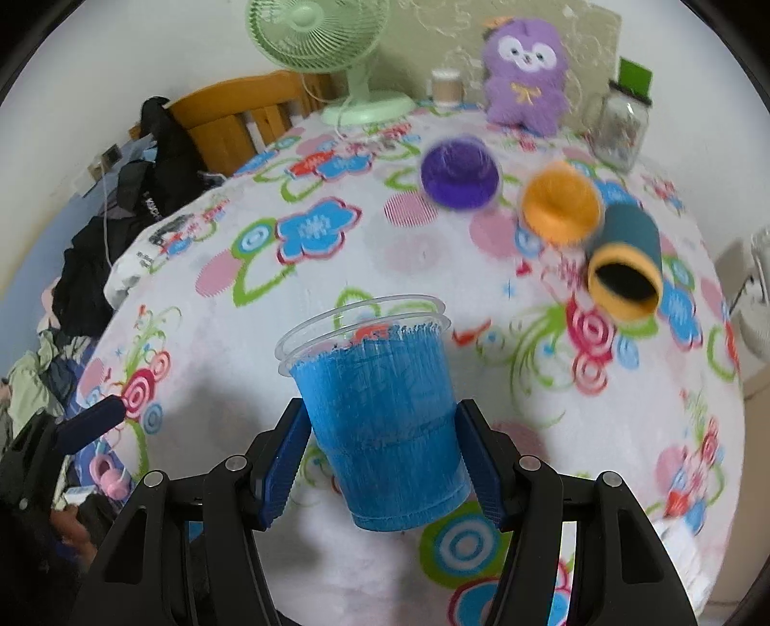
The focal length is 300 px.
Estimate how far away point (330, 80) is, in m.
0.468
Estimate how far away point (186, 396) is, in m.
0.195
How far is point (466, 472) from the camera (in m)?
0.106
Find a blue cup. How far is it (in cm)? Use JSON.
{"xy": [373, 381], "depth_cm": 9.4}
